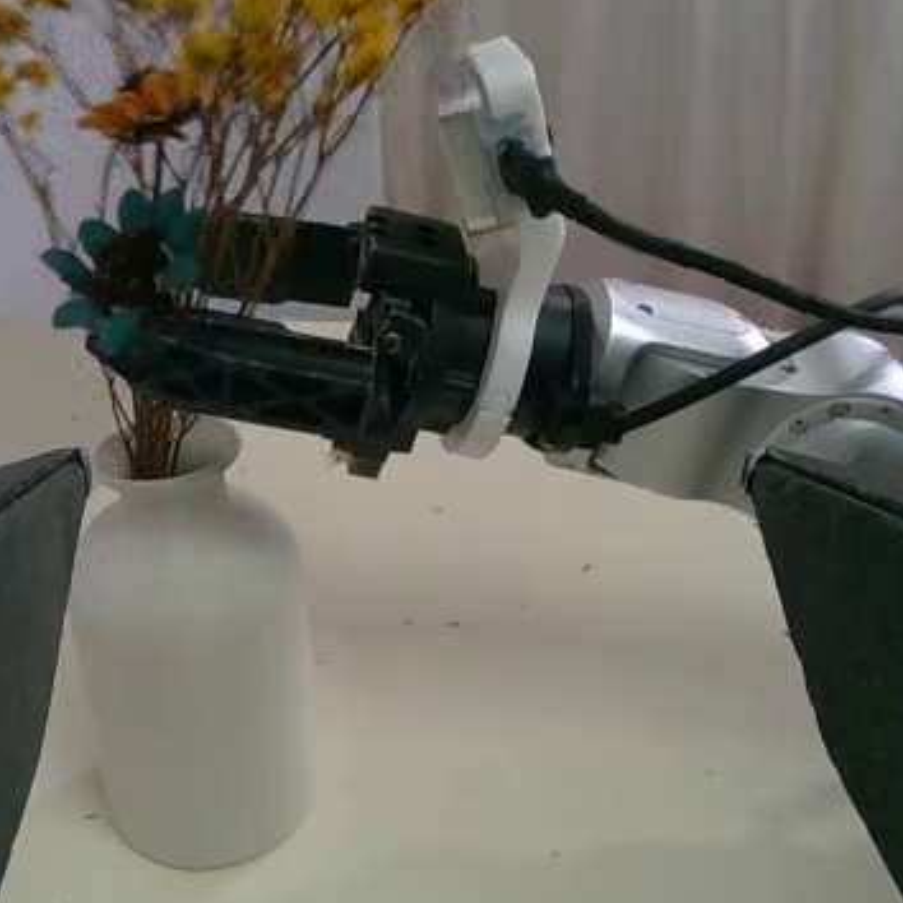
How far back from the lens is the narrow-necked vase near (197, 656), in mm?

293 mm.

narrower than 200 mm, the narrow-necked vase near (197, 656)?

Yes.

